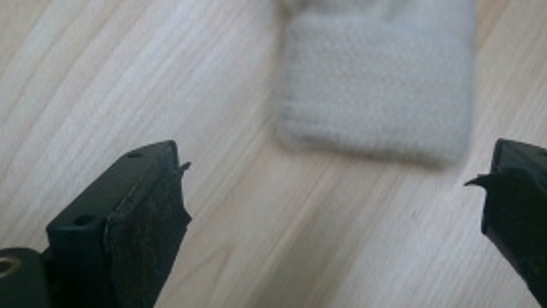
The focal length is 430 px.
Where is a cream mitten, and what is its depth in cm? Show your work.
Location: (374, 95)
Endpoints: (284, 50), (474, 50)
Size in the image = 474 - 284 = 190 px
True size: about 7.7 cm
Distance = focal length * true size / size in the image = 430 * 7.7 / 190 = 17.4 cm
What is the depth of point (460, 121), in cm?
17.1
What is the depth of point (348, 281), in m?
0.157
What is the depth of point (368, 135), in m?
0.157
